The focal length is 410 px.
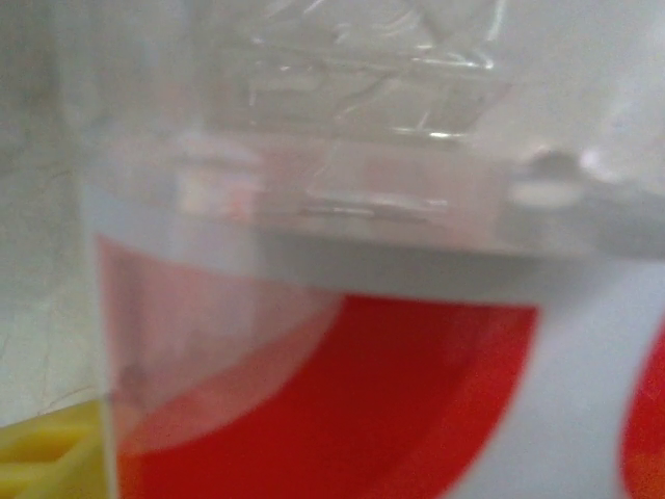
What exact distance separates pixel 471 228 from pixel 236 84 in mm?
54

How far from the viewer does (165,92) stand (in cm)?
7.1

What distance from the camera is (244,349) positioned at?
0.263 feet

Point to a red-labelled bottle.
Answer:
(416, 395)

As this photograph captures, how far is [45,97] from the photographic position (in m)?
0.069

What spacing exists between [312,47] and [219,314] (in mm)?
52

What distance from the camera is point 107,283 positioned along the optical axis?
0.263 ft

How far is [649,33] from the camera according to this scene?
0.077 meters

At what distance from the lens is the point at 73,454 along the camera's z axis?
0.200 ft

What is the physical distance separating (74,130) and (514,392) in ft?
0.327

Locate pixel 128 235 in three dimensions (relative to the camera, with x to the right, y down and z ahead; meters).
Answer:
(-0.038, -0.003, 0.077)

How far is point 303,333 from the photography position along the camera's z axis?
82 millimetres

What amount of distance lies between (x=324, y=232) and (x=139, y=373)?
1.86 inches

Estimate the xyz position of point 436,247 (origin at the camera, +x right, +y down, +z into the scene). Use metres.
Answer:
(0.023, -0.001, 0.085)

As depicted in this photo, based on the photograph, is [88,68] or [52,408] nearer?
[88,68]

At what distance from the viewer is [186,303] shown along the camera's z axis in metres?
0.079
